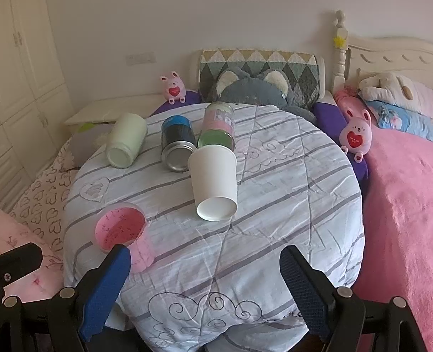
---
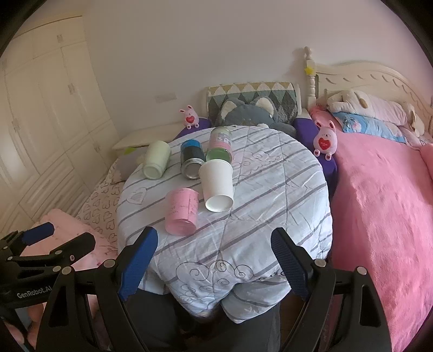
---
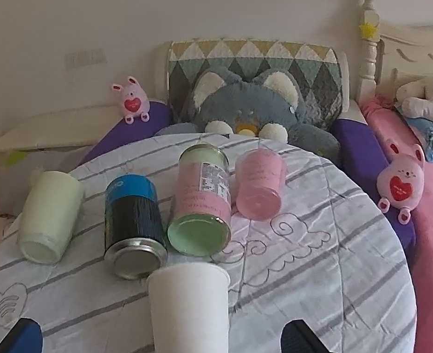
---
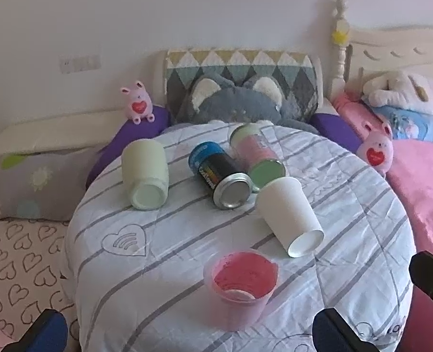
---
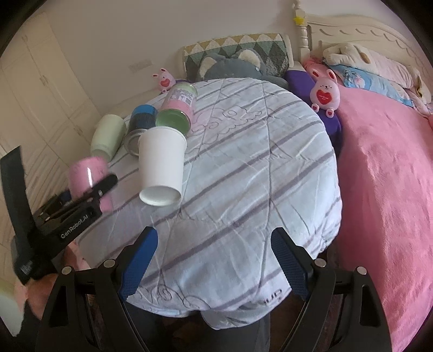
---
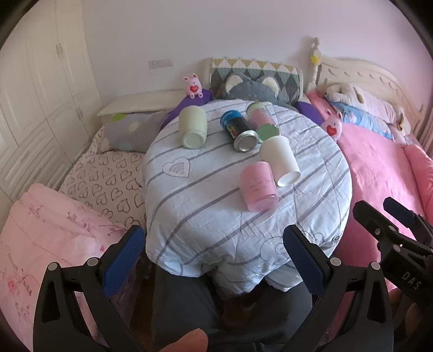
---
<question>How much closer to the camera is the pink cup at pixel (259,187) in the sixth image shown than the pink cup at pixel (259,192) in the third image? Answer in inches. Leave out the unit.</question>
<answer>2.6</answer>
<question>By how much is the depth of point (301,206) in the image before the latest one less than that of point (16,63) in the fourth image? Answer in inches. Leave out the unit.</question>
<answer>47.7</answer>
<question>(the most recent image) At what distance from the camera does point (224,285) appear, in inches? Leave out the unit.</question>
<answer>14.8</answer>
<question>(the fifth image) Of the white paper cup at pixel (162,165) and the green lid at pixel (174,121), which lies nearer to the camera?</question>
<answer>white paper cup</answer>
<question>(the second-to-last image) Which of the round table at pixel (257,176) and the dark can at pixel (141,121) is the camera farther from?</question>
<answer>dark can</answer>
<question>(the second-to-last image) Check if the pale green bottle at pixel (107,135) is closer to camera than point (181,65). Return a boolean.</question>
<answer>true</answer>
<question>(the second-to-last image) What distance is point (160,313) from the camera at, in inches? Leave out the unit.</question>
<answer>8.8</answer>
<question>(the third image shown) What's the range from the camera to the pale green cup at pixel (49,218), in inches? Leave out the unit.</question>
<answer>11.3</answer>
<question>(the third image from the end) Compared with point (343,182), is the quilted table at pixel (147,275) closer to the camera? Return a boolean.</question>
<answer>true</answer>
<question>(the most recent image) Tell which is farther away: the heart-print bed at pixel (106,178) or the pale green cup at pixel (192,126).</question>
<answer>heart-print bed</answer>
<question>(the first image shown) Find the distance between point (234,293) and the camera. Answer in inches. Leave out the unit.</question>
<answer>8.2</answer>
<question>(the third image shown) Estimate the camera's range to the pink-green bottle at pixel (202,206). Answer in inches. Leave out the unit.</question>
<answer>11.0</answer>
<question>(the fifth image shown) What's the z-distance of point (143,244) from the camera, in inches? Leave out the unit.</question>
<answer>3.6</answer>
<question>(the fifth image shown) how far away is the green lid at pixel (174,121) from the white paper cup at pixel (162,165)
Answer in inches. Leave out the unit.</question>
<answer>4.8</answer>
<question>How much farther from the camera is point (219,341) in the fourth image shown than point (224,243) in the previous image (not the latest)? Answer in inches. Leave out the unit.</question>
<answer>4.1</answer>
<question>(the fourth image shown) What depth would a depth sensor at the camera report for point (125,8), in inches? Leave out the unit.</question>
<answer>49.1</answer>
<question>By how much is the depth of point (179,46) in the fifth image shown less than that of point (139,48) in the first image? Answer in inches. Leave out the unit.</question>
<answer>15.6</answer>
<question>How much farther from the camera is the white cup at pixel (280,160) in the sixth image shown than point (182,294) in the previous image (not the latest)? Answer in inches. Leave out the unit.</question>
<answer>6.1</answer>
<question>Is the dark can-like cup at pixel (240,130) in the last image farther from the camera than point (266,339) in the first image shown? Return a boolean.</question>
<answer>true</answer>
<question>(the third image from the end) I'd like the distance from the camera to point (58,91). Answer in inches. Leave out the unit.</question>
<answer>58.6</answer>
